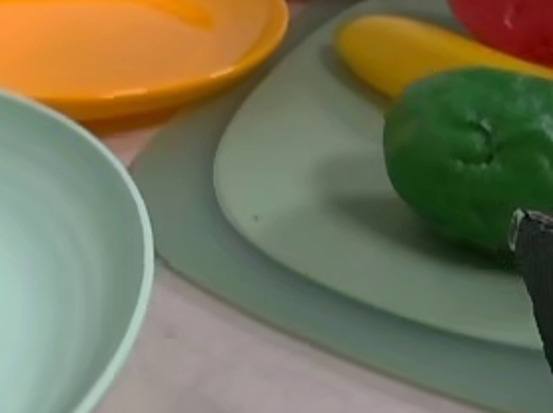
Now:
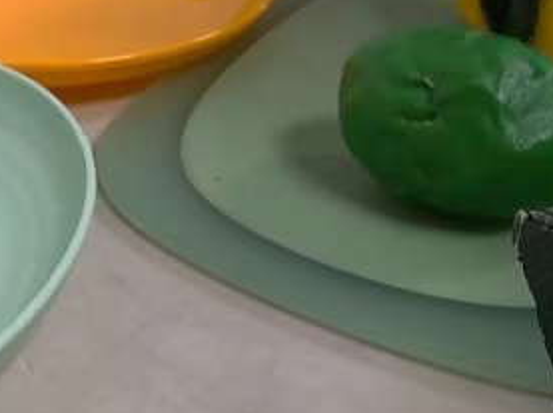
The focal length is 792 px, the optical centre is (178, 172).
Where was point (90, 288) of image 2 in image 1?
[144, 337]
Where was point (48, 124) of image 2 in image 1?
[81, 160]
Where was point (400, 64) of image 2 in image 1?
[453, 107]
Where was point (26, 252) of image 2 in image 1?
[76, 300]
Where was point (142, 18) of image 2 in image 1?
[151, 47]
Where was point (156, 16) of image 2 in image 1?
[165, 45]
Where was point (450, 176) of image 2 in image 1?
[506, 220]
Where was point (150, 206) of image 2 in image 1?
[193, 248]
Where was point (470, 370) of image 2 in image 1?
out of view
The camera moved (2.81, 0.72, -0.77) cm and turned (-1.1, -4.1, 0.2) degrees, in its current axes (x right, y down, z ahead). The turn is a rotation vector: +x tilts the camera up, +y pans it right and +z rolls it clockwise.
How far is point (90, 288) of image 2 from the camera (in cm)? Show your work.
Same point in image 1: (144, 337)
Lens distortion: small
With the camera's turn undone = (144, 337) rotated by (1.1, 4.1, -0.2) degrees = (201, 321)
Parallax in x = 201 - 90 = 111 px
Pixels from centre = 201 - 178 = 23 px
Depth = (focal length * move right - pixels from centre * move ahead) / parallax = (792 * 2.81 - 23 * (-0.77)) / 111 = (2225.52 - (-17.71)) / 111 = 2243.23 / 111 = 20.2 cm
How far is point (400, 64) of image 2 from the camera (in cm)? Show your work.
Same point in image 1: (453, 107)
Lens distortion: small
With the camera's turn undone = (453, 107) rotated by (1.1, 4.1, -0.2) degrees = (519, 89)
Parallax in x = 519 - 400 = 119 px
Pixels from centre = 519 - 178 = 341 px
Depth = (focal length * move right - pixels from centre * move ahead) / parallax = (792 * 2.81 - 341 * (-0.77)) / 119 = (2225.52 - (-262.57)) / 119 = 2488.09 / 119 = 20.9 cm
